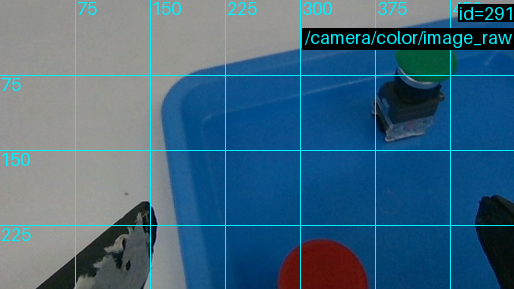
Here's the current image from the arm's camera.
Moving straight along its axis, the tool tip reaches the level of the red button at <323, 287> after 3.1 cm.
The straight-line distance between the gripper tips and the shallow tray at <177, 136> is 17.7 cm.
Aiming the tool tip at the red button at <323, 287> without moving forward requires 0.6 cm right and 6.8 cm down.
